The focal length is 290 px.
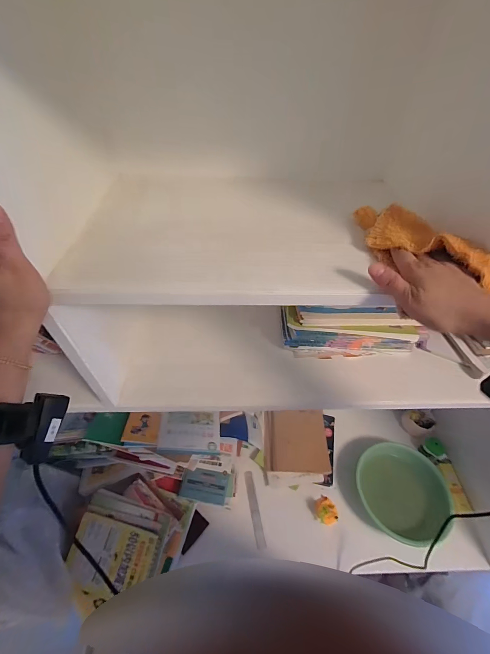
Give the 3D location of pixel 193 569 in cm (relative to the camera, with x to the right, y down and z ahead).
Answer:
(-14.7, 69.1, 81.7)

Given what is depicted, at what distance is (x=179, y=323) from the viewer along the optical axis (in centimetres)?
59.3

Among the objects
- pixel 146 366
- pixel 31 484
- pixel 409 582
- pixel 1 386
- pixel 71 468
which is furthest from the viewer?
pixel 409 582

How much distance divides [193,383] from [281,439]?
0.561 meters

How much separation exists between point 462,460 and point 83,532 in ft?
4.014

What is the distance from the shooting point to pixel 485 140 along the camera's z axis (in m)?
0.314

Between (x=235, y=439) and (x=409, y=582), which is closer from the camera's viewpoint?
(x=235, y=439)

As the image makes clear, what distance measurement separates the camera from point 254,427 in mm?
1053

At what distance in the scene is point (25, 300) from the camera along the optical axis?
265 mm

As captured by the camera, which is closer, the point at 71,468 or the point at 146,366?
the point at 146,366

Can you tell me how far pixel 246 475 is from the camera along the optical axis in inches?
38.02

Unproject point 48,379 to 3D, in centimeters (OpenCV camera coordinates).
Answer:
(-37.5, 10.1, 54.5)

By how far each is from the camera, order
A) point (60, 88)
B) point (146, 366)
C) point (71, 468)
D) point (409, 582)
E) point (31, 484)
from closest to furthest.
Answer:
point (60, 88)
point (146, 366)
point (31, 484)
point (71, 468)
point (409, 582)

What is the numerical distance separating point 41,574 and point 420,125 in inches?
45.86

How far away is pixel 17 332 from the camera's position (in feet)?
0.867

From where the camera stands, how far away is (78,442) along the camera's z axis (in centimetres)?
91.0

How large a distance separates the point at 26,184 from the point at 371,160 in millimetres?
423

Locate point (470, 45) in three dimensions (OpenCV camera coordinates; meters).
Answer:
(0.238, -0.297, 0.302)

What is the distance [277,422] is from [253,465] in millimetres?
169

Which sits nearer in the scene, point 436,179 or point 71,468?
point 436,179

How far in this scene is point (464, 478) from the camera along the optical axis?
0.989 metres

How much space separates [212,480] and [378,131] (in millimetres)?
948

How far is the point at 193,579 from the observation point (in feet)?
2.650
